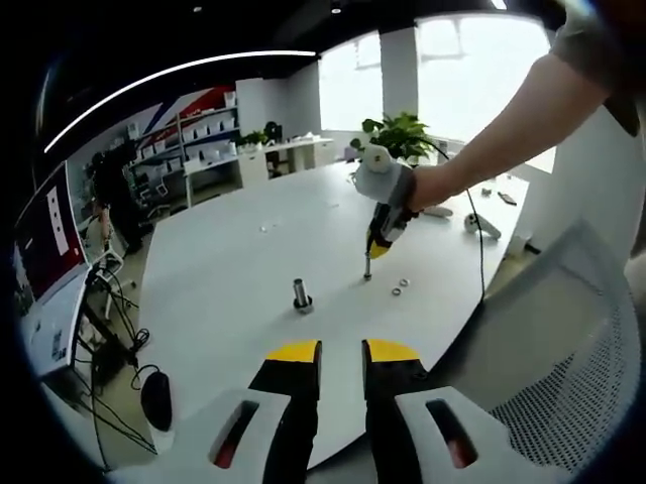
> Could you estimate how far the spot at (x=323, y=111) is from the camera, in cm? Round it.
The depth is 392 centimetres.
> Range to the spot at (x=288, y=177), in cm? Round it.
That's 116 centimetres.
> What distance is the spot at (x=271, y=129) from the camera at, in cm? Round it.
352 centimetres, roughly.
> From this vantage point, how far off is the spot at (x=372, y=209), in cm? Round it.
The camera is 74 centimetres from the spot at (x=372, y=209).
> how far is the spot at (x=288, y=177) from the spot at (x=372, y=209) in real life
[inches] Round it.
That's roughly 25 inches.
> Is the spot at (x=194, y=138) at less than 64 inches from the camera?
No
